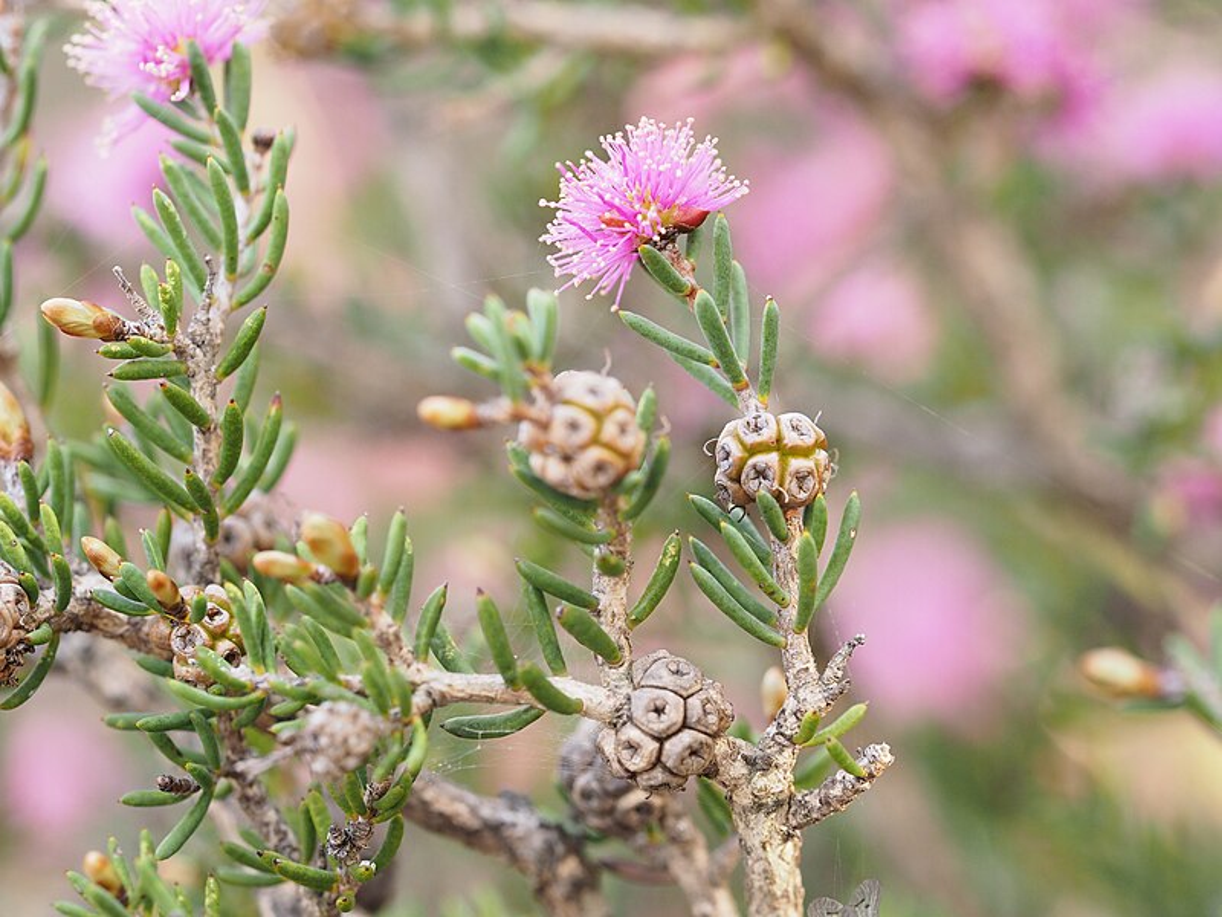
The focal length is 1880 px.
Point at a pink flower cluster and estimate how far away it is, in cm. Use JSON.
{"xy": [633, 200], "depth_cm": 13.9}
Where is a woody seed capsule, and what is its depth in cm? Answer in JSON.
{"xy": [582, 434], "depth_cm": 12.6}
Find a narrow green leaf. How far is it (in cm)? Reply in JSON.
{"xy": [840, 549], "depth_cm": 13.8}
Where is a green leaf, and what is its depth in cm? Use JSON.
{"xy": [225, 217], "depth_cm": 14.4}
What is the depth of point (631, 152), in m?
0.14
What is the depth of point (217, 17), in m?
0.15
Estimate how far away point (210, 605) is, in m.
0.14
